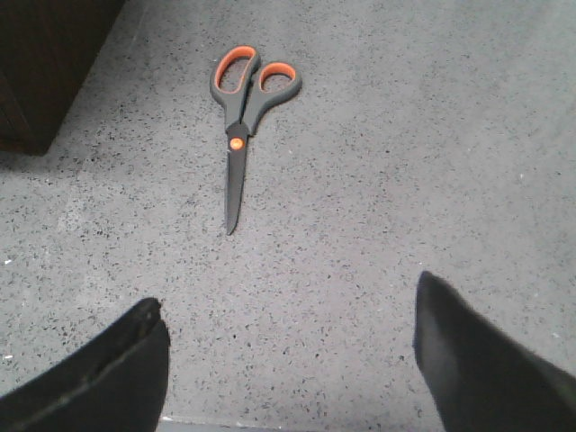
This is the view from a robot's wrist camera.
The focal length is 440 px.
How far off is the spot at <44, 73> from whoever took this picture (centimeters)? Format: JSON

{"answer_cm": 31.1}

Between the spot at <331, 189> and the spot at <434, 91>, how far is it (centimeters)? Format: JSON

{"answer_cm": 16.5}

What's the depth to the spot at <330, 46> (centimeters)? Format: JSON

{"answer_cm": 44.8}

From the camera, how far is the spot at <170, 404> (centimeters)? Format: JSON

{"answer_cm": 24.4}

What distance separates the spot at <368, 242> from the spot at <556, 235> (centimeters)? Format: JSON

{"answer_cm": 14.8}

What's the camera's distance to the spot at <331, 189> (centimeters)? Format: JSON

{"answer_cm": 34.2}

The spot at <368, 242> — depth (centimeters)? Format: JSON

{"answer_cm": 31.7}

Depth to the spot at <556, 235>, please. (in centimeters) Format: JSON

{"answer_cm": 33.9}

